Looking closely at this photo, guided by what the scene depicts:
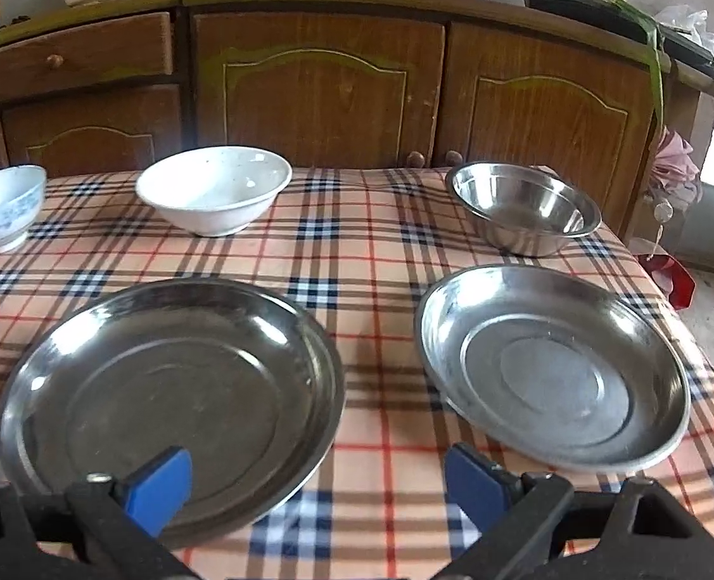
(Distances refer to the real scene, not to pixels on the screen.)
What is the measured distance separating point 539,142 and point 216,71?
0.518 m

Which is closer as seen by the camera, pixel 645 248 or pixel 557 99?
pixel 557 99

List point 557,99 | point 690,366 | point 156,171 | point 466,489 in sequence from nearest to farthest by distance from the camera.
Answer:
point 466,489, point 690,366, point 156,171, point 557,99

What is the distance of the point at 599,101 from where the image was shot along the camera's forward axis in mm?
657

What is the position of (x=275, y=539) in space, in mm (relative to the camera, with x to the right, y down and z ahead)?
(-40, 124, 211)

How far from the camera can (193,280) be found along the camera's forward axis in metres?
0.339

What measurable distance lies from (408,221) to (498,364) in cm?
20.7

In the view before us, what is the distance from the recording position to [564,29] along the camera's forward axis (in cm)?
59.3

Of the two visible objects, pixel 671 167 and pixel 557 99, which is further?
pixel 671 167

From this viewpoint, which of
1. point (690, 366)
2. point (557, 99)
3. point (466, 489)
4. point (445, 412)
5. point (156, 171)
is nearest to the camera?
point (466, 489)

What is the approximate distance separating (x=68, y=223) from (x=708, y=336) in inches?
62.99

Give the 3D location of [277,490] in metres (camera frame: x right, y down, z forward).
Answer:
(-0.037, 0.095, 0.209)

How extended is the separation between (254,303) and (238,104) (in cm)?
47.8

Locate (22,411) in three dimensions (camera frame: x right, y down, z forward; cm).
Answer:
(-20.7, 7.1, 23.2)

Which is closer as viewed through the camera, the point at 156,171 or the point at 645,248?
the point at 156,171

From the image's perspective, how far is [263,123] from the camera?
2.305 feet

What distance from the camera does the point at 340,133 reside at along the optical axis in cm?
71.3

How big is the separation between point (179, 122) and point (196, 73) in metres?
0.089

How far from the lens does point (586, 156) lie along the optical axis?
2.341ft

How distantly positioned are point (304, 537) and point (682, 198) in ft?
3.488

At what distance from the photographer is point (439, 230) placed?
1.603 feet

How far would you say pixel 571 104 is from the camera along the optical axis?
0.665 m

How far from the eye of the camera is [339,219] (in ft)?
1.594
